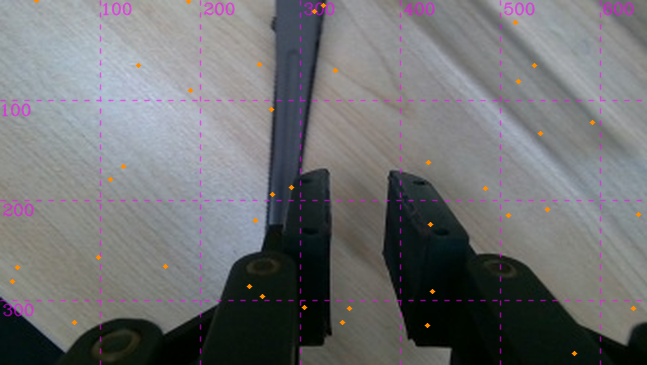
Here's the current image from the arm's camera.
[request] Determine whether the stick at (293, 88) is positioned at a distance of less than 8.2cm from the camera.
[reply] Nope
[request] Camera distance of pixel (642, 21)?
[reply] 11.4cm
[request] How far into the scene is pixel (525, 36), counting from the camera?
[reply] 11.6cm
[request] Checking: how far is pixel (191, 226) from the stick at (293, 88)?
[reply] 5.3cm
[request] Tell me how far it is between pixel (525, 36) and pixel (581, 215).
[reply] 5.6cm
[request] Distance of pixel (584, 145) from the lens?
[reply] 11.8cm
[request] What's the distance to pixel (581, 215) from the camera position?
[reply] 12.0cm
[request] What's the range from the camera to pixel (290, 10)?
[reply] 10.9cm
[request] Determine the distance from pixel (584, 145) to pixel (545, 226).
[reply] 2.7cm
